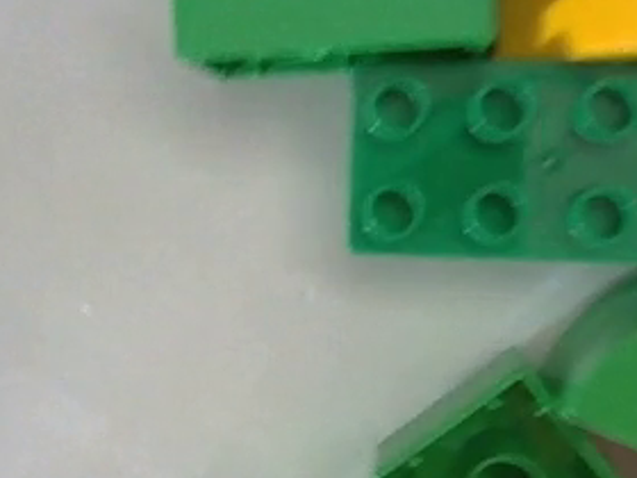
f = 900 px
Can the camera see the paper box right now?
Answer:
No.
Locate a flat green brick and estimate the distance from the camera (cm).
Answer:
553,160, 14.3 cm
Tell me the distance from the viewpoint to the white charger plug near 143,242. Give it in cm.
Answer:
The camera can't see the white charger plug from here.
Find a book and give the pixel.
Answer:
There isn't a book in this view.
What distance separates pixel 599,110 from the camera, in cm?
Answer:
14.1 cm.
